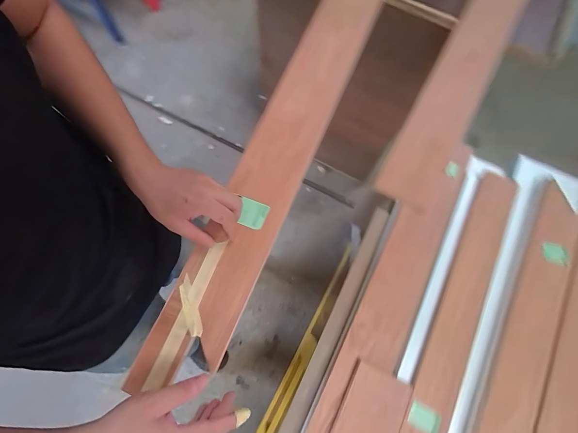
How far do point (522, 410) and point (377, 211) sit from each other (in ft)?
1.773

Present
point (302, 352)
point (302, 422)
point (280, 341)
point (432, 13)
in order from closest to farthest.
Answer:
point (432, 13) < point (302, 422) < point (302, 352) < point (280, 341)

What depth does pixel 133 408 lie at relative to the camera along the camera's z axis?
0.904ft

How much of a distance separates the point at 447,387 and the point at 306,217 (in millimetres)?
872

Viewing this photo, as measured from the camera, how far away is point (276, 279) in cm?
128.4

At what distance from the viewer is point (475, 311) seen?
676 millimetres

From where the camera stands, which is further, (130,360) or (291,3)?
(291,3)

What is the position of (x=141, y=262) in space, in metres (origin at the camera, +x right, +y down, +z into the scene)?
(-0.216, 0.068, 0.398)

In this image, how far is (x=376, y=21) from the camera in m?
0.637

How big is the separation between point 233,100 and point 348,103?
854 millimetres

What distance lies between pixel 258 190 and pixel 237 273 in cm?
12.5

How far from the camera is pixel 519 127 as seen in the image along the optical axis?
1.630 metres

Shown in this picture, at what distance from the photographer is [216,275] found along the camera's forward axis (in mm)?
382

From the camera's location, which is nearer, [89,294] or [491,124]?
[89,294]

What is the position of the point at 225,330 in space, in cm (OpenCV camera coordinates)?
(-8.3, 15.1, 35.9)

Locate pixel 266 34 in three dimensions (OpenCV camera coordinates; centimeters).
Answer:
(-7.1, -58.3, 87.2)

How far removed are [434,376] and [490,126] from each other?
1.585 meters

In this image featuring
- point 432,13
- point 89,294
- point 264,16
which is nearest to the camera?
point 89,294

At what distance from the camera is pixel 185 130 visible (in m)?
1.466

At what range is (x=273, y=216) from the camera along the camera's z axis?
39.7cm

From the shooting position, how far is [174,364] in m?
0.346

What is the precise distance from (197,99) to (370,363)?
5.103ft

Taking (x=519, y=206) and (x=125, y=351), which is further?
(x=519, y=206)
